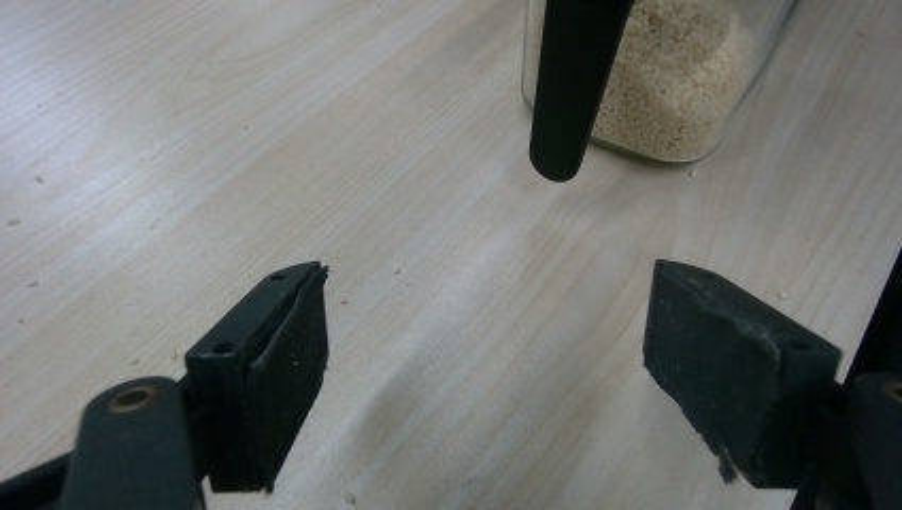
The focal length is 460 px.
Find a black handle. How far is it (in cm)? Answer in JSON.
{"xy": [583, 22], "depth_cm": 10.1}
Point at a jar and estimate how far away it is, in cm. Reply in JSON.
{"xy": [694, 49], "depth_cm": 13.1}
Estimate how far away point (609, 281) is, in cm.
13.9
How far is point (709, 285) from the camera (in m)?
0.082
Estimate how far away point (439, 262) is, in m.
0.146
